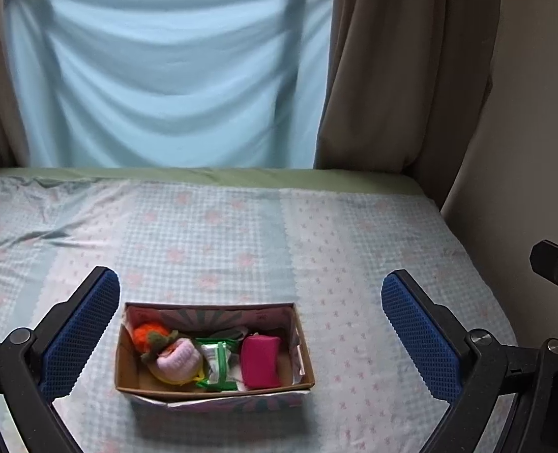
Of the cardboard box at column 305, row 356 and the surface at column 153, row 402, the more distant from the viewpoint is the cardboard box at column 305, row 356.
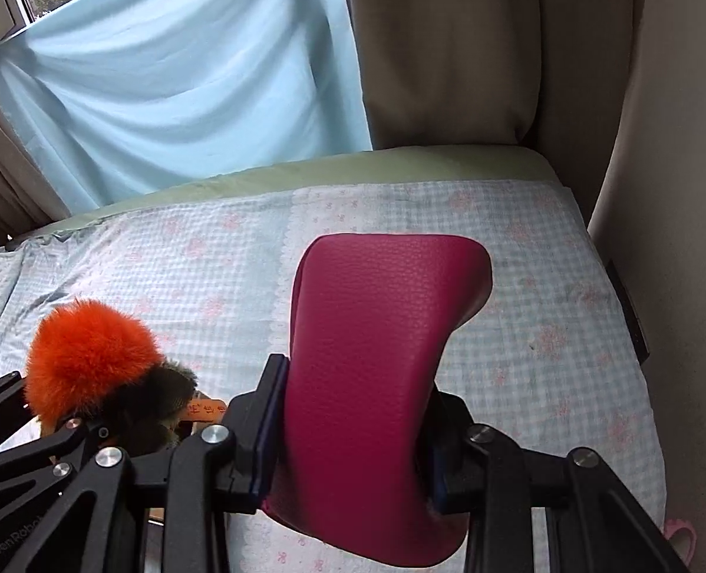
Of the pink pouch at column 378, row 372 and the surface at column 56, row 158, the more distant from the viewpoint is the surface at column 56, row 158.
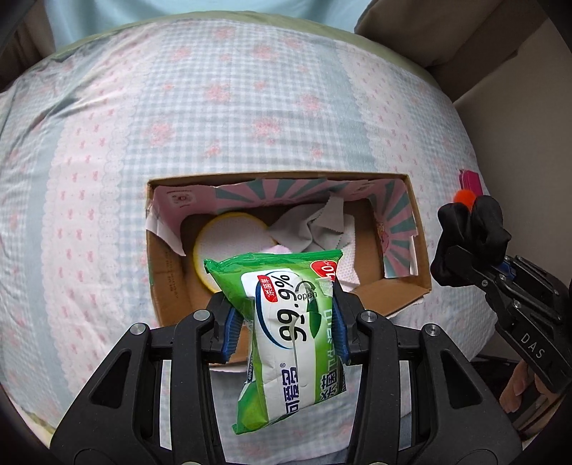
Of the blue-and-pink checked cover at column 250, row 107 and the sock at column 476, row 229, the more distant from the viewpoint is the blue-and-pink checked cover.
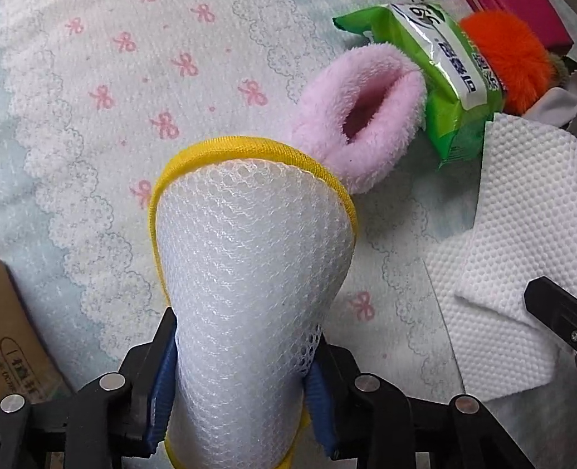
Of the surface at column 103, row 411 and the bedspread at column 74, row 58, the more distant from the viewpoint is the bedspread at column 74, row 58.
